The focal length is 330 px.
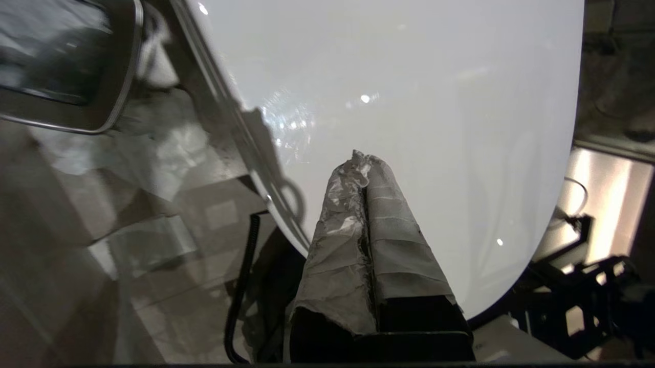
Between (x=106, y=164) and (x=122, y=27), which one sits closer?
(x=122, y=27)

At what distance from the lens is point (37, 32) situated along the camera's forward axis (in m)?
0.38

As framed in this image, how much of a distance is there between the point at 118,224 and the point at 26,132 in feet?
0.74

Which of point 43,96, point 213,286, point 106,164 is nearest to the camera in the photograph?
point 43,96

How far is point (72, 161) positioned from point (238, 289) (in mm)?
446

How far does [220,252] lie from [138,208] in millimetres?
204

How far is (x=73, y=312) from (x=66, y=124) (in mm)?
326

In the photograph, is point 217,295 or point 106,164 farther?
point 217,295

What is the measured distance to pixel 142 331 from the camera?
74.8 cm

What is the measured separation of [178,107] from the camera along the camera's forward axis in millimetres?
668

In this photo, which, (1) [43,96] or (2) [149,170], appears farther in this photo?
(2) [149,170]

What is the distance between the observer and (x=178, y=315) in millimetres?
781

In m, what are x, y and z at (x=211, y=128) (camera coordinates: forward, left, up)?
(0.719, 0.257, 0.124)

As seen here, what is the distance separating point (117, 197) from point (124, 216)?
1.83 inches

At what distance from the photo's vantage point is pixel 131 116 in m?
0.63

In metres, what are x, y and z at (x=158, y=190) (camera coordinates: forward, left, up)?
(0.694, 0.360, -0.012)

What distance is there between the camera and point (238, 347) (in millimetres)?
864

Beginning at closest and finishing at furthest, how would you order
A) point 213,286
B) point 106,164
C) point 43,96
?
point 43,96 → point 106,164 → point 213,286

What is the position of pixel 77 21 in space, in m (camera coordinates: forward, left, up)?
(0.376, 0.289, 0.187)

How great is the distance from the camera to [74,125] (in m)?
0.37

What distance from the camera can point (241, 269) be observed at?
2.672 feet

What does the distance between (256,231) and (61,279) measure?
376mm

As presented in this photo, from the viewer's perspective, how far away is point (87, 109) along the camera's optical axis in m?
0.37
